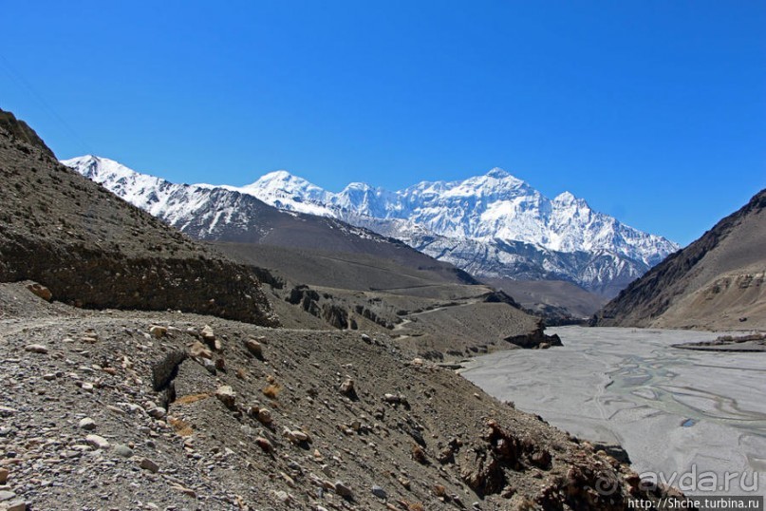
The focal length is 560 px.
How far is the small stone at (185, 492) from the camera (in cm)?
708.6
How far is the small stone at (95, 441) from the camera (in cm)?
708.2
